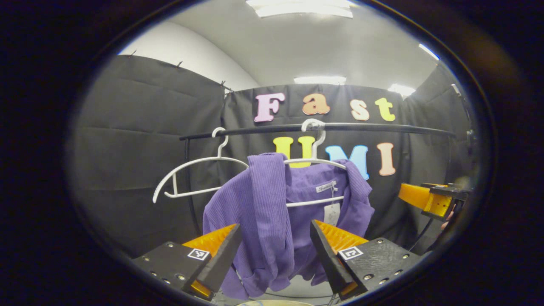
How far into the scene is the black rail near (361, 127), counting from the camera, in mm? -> 244 mm.
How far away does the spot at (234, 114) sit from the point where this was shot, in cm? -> 129.7 cm.
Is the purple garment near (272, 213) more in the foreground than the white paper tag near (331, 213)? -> Yes.
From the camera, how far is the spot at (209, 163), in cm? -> 107.0 cm.
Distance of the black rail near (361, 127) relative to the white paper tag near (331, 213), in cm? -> 25.4 cm.
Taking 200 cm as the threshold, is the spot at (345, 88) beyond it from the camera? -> No.
